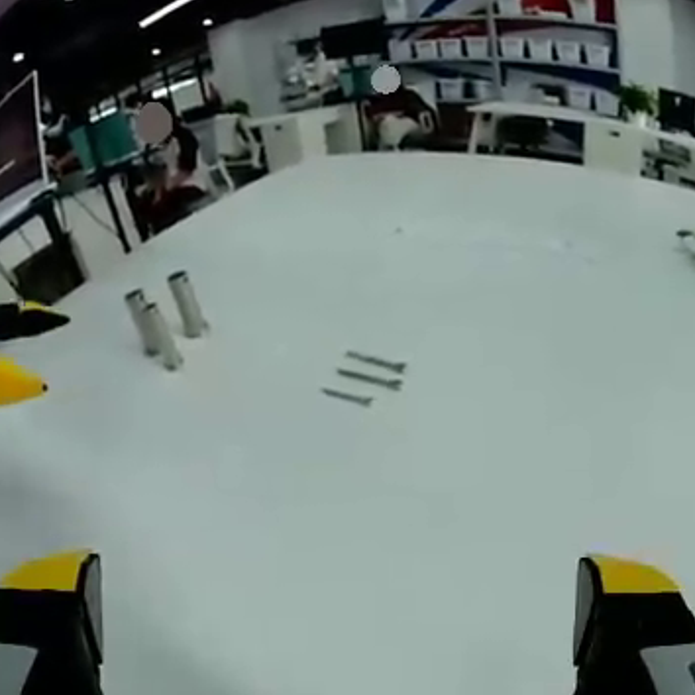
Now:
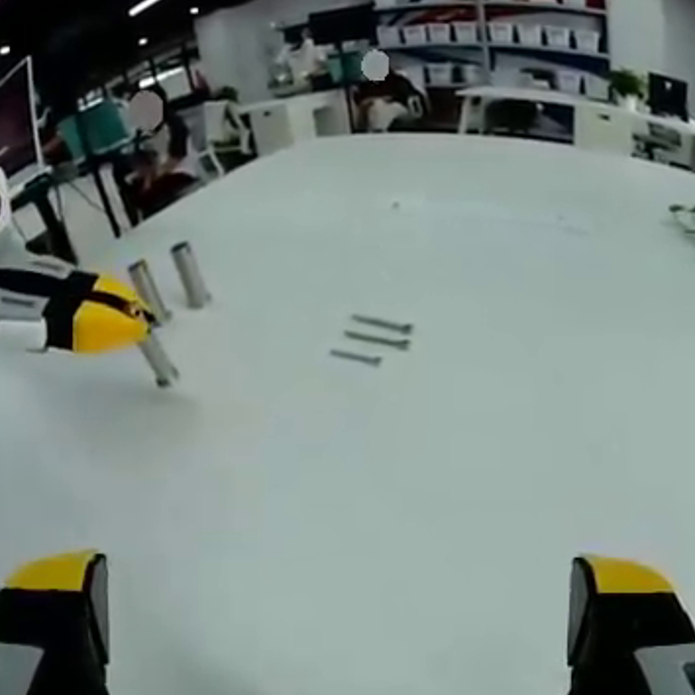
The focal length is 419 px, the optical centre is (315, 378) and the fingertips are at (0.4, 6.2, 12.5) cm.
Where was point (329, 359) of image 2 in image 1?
[321, 398]
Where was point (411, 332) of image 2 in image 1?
[404, 371]
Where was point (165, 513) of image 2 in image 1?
[158, 544]
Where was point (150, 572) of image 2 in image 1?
[150, 591]
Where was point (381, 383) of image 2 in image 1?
[375, 420]
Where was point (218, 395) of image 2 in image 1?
[211, 431]
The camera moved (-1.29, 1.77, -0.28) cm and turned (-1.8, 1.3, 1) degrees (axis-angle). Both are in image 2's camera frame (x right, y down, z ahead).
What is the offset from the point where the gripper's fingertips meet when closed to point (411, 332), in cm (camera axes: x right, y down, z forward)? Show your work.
In image 1: (404, 371)
Lens distortion: small
Without the rotation = (404, 371) rotated by (1.8, -1.3, -1) degrees = (394, 356)
Parallax in y = 356 − 332 = 24 px
Pixels from centre = 356 − 378 = -22 px
Depth = (focal length × move down − pixels from centre × move ahead) / parallax = (419 × 1.77 − (-22) × (-0.28)) / 24 = (741.63 − 6.16) / 24 = 735.47 / 24 = 30.6 cm
Right of the camera ≈ 7.2 cm
Down from the camera ≈ -3.5 cm
From the fingertips = (right, down, depth) − fingertips = (7.2, -3.5, 30.6) − (0.4, 6.2, 12.5) = (6.8, -9.7, 18.1) cm
Is that point where the fingertips would close? no
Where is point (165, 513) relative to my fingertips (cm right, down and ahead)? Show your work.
In image 1: (158, 544)
Lens distortion: too large to triangulate
Estimated depth ≈ 22.3 cm
Right of the camera ≈ -8.7 cm
Down from the camera ≈ 7.8 cm
From the fingertips = (right, down, depth) − fingertips = (-8.7, 7.8, 22.3) − (0.4, 6.2, 12.5) = (-9.1, 1.6, 9.8) cm
Is that point where the fingertips would close? no
